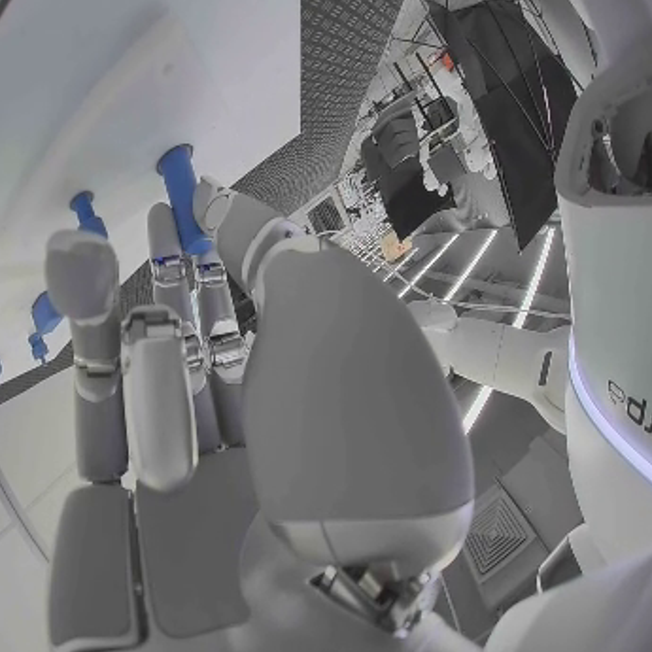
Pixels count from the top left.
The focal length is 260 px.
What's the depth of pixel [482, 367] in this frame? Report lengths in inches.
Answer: Somewhere near 16.4 in.
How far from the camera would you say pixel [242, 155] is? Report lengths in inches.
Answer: 6.4 in from the camera.
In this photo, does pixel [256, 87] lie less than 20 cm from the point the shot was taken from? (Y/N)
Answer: Y
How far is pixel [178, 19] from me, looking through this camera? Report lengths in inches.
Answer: About 1.8 in.
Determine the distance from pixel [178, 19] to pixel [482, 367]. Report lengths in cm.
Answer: Roughly 50.8 cm.
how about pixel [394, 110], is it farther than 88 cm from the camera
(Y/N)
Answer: Y
